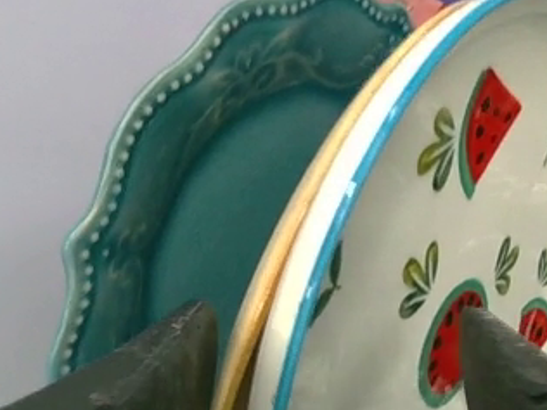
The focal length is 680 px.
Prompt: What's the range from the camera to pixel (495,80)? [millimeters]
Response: The depth is 184 millimeters.

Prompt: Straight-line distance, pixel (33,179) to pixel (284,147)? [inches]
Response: I get 16.4 inches.

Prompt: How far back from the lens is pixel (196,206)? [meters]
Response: Its depth is about 0.212 meters.

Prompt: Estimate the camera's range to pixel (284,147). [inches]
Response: Around 9.3 inches.

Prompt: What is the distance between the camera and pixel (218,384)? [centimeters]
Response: Estimated at 13.7 centimeters.

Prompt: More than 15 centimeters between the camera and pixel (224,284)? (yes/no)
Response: yes

